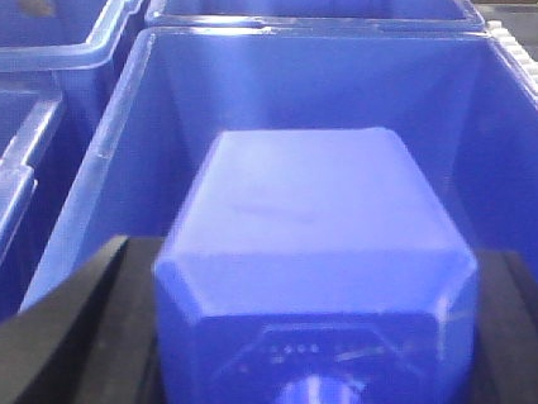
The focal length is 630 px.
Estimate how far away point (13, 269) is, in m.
0.378
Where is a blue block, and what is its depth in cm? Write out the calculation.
Location: (317, 269)
Edge pixels: (158, 306), (474, 306)
Size in the image = 474 - 158 = 316 px
Actual size ≈ 4.0 cm
Depth = focal length * actual size / size in the image = 630 * 4.0 / 316 = 8.0 cm
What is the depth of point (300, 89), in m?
0.616
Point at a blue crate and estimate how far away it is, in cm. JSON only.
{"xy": [522, 186], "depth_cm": 50.8}
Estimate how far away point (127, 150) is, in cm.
45.4
